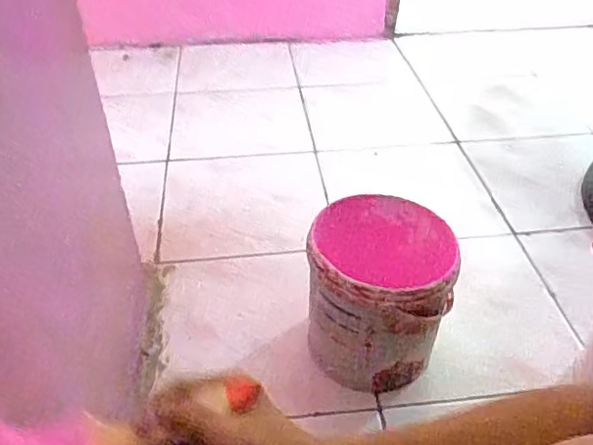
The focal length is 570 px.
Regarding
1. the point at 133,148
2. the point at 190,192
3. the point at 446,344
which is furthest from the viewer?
the point at 133,148

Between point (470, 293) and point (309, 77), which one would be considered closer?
point (470, 293)

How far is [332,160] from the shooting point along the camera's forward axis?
3.789 feet

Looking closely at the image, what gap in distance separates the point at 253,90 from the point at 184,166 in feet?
1.144

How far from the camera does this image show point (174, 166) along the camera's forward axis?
1.149 m

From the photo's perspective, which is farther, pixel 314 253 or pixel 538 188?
pixel 538 188

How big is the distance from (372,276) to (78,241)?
16.94 inches

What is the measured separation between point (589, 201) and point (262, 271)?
2.018ft

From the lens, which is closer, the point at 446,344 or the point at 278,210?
the point at 446,344

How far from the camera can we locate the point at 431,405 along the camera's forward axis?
2.401 ft

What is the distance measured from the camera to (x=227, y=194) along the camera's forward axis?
105.2cm

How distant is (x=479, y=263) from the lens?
0.913 metres

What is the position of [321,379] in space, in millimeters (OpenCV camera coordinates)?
(32, 204, 741)

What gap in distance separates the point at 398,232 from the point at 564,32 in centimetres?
154.7

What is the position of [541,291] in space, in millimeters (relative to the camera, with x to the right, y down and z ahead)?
(375, 106, 875)

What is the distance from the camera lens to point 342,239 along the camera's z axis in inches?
26.28

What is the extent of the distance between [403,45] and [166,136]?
0.933 m

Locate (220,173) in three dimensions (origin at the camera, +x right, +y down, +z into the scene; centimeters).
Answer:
(-14.6, -9.5, 109.3)

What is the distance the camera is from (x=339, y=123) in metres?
1.557

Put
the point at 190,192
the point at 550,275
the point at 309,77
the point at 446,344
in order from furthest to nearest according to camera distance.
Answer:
the point at 309,77, the point at 190,192, the point at 550,275, the point at 446,344

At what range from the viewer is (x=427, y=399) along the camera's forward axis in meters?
0.732

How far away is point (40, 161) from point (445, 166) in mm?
746

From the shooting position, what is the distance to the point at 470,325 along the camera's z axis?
82.6 cm
